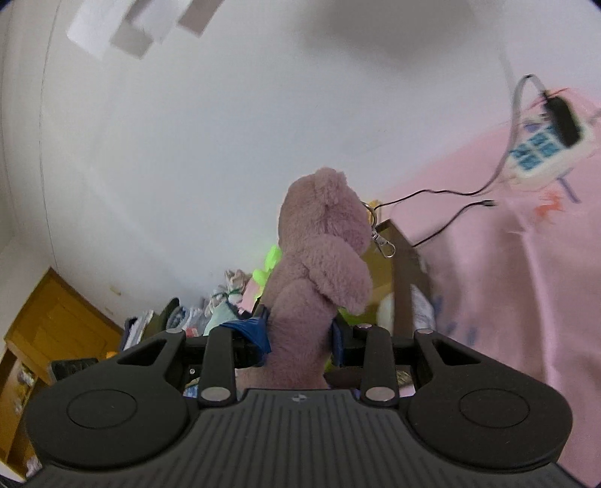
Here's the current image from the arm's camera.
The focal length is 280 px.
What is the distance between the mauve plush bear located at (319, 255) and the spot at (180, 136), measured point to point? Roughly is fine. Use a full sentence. The direct distance between the mauve plush bear located at (319, 255) and the spot at (180, 136) works out to 71 centimetres.
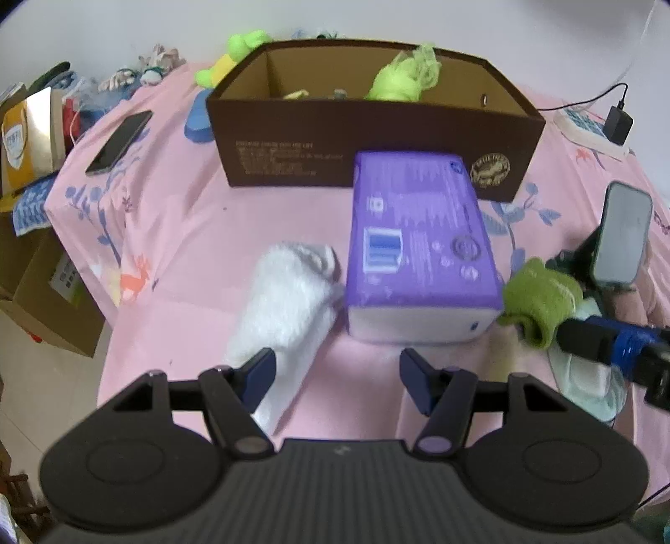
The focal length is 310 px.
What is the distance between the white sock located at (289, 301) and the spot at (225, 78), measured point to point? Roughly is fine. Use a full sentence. The direct distance between the white sock located at (289, 301) and the spot at (225, 78) works out to 26 centimetres.
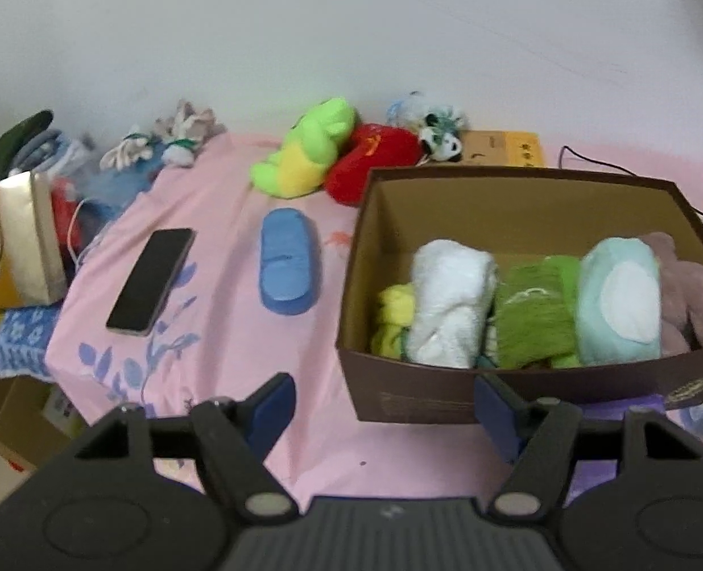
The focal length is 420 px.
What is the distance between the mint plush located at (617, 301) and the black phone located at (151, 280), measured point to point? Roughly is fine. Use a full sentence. The direct distance between the mint plush located at (617, 301) and the black phone located at (151, 280) works out to 51 centimetres.
